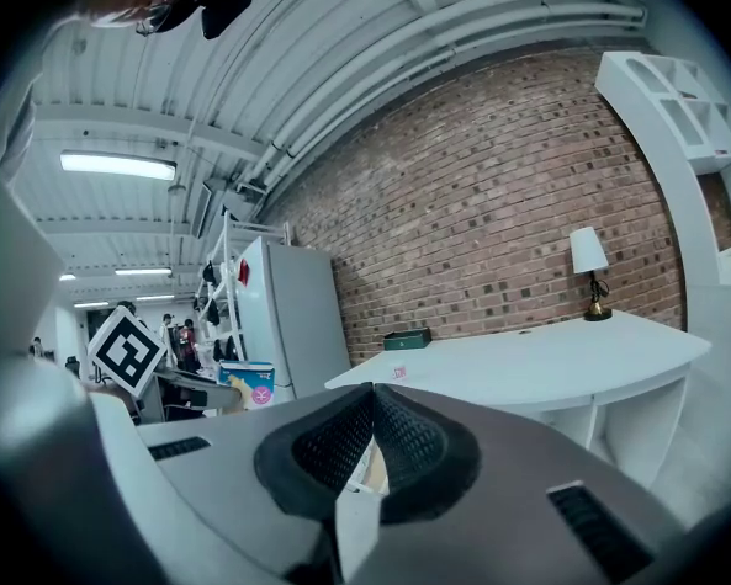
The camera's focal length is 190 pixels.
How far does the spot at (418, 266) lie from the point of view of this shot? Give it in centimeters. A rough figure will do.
~115 centimeters
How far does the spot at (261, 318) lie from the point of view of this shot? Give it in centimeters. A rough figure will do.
~106 centimeters
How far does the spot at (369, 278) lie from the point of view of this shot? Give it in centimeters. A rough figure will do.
~138 centimeters
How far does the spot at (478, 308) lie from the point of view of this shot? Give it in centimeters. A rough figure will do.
~95 centimeters
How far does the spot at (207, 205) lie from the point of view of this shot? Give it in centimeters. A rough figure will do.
~194 centimeters
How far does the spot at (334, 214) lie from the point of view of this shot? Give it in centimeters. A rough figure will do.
~157 centimeters
